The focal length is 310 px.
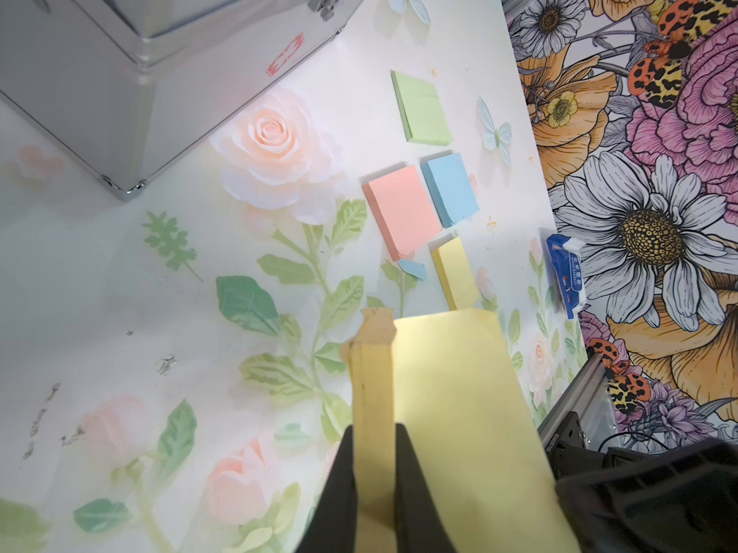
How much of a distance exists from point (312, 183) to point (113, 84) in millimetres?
167

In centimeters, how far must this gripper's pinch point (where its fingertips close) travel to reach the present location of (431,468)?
2.4

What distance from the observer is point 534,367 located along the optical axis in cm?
46.8

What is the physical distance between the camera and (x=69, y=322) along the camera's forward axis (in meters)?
0.164

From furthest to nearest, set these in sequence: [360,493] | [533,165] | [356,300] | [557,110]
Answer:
[557,110], [533,165], [356,300], [360,493]

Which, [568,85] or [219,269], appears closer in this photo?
[219,269]

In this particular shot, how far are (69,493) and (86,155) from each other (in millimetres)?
157

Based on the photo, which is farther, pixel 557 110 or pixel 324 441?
pixel 557 110

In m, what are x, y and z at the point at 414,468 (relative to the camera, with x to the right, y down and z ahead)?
(0.011, 0.043, 0.076)

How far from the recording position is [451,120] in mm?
426

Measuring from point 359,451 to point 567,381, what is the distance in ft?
1.958

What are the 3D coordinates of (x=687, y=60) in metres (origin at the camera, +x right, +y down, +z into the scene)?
(0.525, -0.333, 0.483)

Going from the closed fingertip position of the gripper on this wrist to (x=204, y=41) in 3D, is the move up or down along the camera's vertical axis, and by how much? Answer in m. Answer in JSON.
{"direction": "up", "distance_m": 0.125}

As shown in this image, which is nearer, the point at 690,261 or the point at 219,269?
the point at 219,269

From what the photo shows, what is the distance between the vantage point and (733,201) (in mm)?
479

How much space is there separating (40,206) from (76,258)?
2.9cm

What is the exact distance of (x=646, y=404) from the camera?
0.624m

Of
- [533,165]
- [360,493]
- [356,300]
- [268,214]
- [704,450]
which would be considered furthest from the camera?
[533,165]

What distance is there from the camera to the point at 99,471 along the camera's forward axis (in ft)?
0.537

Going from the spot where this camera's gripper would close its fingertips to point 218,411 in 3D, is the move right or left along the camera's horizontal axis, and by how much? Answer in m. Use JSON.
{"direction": "left", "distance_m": 0.097}

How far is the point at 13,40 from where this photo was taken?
116mm

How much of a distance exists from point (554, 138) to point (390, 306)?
1.972ft

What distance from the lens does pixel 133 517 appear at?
0.556 ft

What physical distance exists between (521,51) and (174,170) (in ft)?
2.528

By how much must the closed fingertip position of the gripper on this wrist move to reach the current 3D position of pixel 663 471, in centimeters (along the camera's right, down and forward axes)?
(9.8, 1.5, 0.8)

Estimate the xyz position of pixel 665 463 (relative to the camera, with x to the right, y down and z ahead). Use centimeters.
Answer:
(10.0, 5.9, 10.2)

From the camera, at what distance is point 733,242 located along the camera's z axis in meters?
0.489
